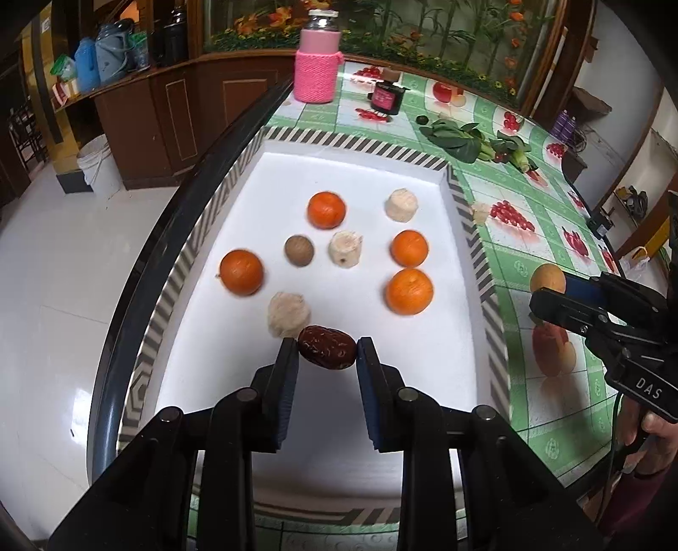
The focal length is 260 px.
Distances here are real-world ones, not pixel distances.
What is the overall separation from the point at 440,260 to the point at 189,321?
8.31 inches

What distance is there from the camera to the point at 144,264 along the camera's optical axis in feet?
0.62

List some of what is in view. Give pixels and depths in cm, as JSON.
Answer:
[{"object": "dark red date", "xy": [326, 348], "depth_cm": 11.4}, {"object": "small brown fruit", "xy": [299, 250], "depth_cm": 18.6}, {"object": "white tray", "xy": [352, 146], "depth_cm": 26.7}]

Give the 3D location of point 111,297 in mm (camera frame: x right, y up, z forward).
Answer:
(-991, -92, 897)

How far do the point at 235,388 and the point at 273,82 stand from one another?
1318 millimetres

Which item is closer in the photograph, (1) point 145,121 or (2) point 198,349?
(2) point 198,349

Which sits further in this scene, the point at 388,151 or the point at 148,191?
the point at 148,191

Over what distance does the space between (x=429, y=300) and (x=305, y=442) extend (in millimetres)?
123

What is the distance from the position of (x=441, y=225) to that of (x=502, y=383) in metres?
0.17

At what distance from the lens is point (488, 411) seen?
6.3 centimetres

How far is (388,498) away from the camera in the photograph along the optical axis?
0.375 feet

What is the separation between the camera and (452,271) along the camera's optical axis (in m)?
0.22

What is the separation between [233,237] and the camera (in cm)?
20.6

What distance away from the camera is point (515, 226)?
0.28 m

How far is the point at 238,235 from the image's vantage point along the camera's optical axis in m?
0.21

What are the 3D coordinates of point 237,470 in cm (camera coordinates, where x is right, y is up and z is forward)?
(-2.1, -4.6, 4.7)

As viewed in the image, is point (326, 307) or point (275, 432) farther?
point (326, 307)

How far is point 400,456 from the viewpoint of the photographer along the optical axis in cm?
13.1
